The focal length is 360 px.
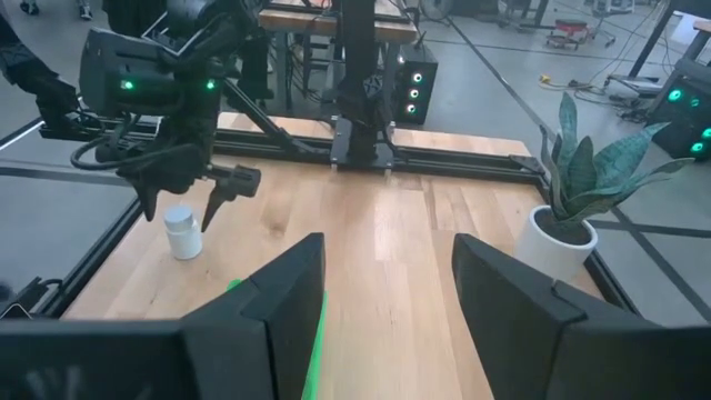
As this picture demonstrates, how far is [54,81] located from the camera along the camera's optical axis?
662mm

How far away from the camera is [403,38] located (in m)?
1.788

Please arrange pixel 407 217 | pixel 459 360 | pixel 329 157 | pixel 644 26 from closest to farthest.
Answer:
pixel 459 360
pixel 407 217
pixel 329 157
pixel 644 26

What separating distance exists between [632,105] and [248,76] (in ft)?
11.816

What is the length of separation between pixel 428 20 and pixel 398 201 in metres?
5.394

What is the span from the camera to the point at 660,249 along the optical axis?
72.95 inches

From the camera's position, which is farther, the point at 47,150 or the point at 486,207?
the point at 47,150

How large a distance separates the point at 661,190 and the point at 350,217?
2.657 meters

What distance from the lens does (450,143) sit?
32.27 inches

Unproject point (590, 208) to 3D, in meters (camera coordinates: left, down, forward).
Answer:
(-0.304, 0.012, 0.459)

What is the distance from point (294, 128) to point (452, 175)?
365mm

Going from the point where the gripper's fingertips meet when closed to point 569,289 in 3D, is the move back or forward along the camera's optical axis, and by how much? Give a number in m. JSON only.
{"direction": "back", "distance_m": 0.039}

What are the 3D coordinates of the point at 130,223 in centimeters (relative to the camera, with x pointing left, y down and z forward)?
(34.3, 3.9, 54.8)

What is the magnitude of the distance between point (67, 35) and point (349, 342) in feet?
13.487

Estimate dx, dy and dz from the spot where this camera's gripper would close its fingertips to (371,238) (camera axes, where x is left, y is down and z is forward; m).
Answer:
(-0.017, 0.044, 0.464)

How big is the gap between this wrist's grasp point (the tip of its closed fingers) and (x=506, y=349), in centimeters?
4.2

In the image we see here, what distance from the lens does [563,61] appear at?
443.9 cm

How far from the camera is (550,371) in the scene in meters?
0.062

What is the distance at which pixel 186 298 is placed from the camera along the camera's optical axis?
450mm

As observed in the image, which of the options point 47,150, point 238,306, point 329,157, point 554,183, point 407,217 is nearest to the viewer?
point 238,306

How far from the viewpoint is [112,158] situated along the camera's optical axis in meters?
0.391

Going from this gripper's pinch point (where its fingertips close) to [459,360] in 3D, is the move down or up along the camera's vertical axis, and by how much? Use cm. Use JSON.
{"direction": "down", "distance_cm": 17.3}

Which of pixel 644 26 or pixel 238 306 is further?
pixel 644 26

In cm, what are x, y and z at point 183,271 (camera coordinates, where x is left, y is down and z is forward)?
(23.0, 9.8, 48.2)

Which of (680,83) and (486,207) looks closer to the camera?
(486,207)

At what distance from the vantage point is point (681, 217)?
2110 millimetres

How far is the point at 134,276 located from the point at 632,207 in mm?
2593
